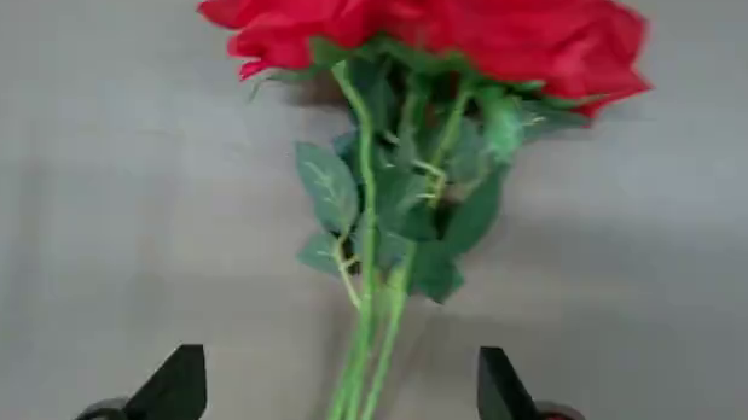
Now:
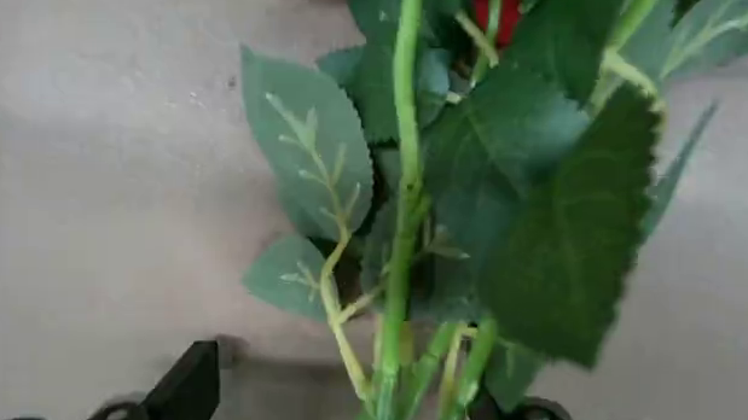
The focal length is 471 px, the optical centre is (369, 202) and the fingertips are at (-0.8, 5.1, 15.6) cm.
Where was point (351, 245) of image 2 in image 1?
[349, 233]
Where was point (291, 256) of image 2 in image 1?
[322, 241]
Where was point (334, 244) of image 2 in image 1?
[340, 233]
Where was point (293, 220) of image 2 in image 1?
[321, 222]
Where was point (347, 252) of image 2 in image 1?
[348, 236]
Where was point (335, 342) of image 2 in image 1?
[342, 284]
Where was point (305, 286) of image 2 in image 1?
[328, 256]
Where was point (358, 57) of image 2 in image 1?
[350, 140]
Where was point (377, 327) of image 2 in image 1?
[361, 274]
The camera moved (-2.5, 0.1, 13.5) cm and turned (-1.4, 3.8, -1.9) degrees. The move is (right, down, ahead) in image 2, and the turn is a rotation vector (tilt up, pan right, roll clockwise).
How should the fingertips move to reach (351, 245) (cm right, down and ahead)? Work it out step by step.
Same point in image 1: (349, 233)
Lens distortion: small
Without the rotation = (349, 233) rotated by (1.4, -3.8, 1.9) degrees = (317, 220)
Parallax in x = 317 - 351 = -34 px
Pixels from centre = 317 - 369 = -52 px
Depth = (focal length * move right - pixels from centre * move ahead) / parallax = (471 * (-2.5) - (-52) * 13.5) / (-34) = (-1177.5 - (-702)) / (-34) = -475.5 / (-34) = 14.0 cm
Right of the camera = (x - centre x) * depth / focal length = (351 - 369) * 14.0 / 471 = -0.5 cm
Down from the camera = (y - centre y) * depth / focal length = (245 - 202) * 14.0 / 471 = 1.3 cm
Offset = (right, down, depth) - fingertips = (-0.5, 1.3, 14.0) - (-0.8, 5.1, 15.6) = (0.3, -3.8, -1.6) cm
Is that point where the fingertips would close? no
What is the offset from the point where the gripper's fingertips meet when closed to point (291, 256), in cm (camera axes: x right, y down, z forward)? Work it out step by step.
Same point in image 1: (322, 241)
Lens distortion: small, but there's too little parallax to triangulate reliably
Estimated depth: about 14.3 cm
Right of the camera = (x - centre x) * depth / focal length = (291 - 369) * 14.3 / 471 = -2.4 cm
Down from the camera = (y - centre y) * depth / focal length = (256 - 202) * 14.3 / 471 = 1.6 cm
Offset = (right, down, depth) - fingertips = (-2.4, 1.6, 14.3) - (-0.8, 5.1, 15.6) = (-1.6, -3.5, -1.3) cm
Is that point where the fingertips would close? no
